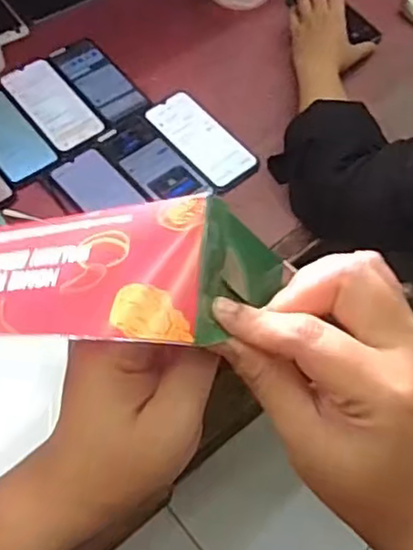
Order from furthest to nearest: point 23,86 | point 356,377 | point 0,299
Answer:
point 23,86 > point 0,299 > point 356,377

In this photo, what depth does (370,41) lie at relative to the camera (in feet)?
3.228

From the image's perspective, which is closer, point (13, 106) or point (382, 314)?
point (382, 314)

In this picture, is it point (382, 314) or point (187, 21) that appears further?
point (187, 21)

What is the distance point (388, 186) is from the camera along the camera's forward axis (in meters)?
0.762

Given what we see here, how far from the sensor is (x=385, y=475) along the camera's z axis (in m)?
0.255

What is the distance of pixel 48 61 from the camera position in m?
0.949

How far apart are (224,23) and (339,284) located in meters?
0.858

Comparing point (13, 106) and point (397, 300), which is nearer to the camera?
point (397, 300)

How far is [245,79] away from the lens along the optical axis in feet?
3.148

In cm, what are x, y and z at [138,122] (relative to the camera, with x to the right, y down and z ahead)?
(-9.3, -20.9, 90.0)

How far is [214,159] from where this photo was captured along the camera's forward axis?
2.913 feet

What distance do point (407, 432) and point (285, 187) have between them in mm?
650

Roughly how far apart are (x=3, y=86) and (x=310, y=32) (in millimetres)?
442

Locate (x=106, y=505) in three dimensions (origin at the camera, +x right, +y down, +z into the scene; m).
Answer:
(-0.042, 0.097, 0.277)

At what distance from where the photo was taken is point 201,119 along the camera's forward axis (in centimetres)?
91.8

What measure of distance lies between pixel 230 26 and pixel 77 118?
0.962ft

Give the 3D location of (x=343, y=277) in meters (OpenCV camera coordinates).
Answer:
(0.052, 0.001, 0.251)

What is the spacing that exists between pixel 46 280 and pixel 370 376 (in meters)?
0.132

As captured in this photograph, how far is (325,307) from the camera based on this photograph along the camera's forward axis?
0.845ft

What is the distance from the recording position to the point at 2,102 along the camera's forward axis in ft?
2.965

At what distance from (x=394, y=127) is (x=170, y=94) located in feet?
1.047

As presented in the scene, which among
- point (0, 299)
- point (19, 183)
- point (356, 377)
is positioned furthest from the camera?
point (19, 183)
